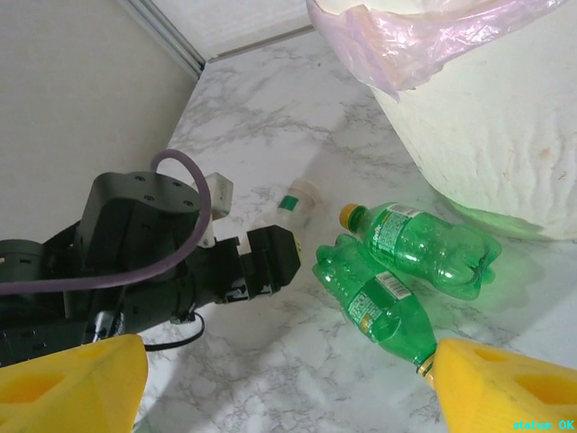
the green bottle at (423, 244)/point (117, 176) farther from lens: the green bottle at (423, 244)
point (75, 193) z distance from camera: 26.2 inches
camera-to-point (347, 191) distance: 17.6 inches
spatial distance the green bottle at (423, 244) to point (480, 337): 3.7 inches
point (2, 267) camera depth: 8.6 inches
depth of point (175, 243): 9.3 inches
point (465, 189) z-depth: 10.8 inches
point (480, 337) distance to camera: 12.0 inches
